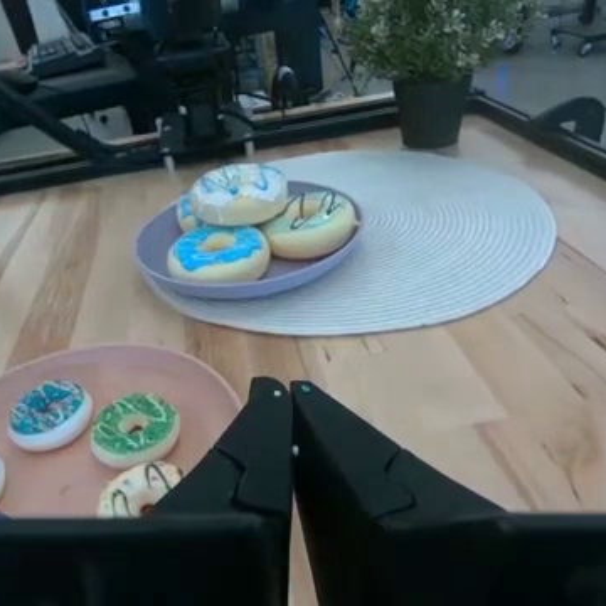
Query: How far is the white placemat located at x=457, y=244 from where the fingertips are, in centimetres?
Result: roughly 38 cm
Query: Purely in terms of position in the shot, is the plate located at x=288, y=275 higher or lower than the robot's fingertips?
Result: higher
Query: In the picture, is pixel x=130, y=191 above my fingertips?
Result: yes
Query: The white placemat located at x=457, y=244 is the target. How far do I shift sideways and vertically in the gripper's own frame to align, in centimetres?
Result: 17 cm to the right; 5 cm down
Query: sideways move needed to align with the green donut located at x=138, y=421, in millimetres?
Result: 64 mm to the left
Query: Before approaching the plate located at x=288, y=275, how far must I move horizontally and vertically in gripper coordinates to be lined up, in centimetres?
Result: 3 cm to the right; 6 cm down
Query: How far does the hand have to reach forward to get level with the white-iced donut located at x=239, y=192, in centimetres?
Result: roughly 34 cm
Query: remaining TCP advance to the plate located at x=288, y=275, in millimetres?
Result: roughly 289 mm
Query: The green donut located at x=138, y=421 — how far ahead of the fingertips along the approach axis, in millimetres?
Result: roughly 163 mm
